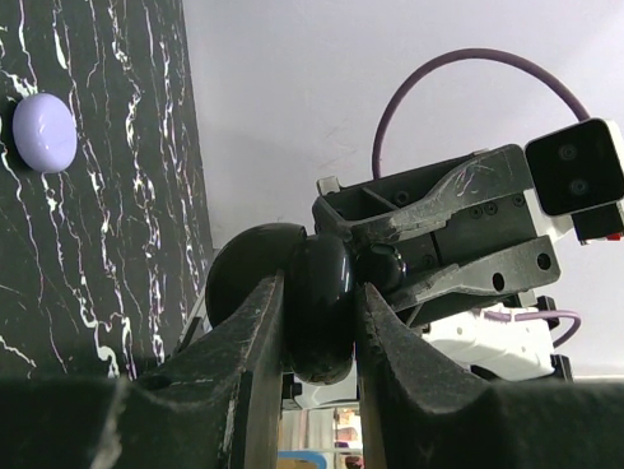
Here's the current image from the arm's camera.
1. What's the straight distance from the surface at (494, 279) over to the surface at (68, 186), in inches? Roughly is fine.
12
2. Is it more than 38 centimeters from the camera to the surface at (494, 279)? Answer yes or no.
no
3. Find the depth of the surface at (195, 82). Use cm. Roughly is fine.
73
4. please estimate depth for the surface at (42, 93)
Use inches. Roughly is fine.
13
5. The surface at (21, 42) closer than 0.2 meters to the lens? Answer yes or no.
no
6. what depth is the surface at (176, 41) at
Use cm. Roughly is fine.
63
